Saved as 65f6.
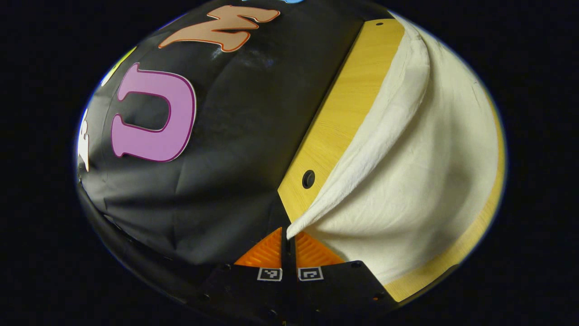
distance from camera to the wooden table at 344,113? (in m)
0.332 m
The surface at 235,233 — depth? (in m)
0.419 m
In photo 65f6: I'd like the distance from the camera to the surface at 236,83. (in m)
0.285 m
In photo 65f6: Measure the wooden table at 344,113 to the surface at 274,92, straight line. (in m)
0.192 m
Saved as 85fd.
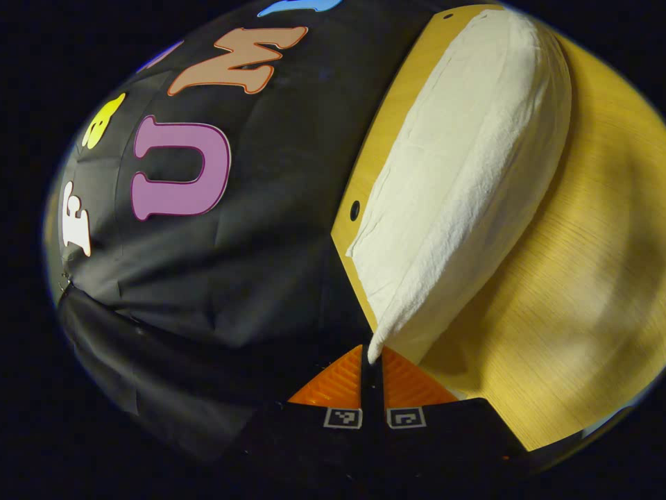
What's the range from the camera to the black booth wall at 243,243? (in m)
0.569 m
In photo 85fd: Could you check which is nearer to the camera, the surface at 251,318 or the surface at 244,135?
the surface at 244,135
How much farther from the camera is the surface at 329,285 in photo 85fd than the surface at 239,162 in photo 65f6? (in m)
0.290 m
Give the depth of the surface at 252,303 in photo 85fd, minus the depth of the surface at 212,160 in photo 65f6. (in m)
0.265 m
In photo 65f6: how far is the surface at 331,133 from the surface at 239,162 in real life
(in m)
0.264 m
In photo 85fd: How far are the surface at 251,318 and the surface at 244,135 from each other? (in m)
0.563 m
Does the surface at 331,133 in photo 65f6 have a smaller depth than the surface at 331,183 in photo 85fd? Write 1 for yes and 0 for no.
1
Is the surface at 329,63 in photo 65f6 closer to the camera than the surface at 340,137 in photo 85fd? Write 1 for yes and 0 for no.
1
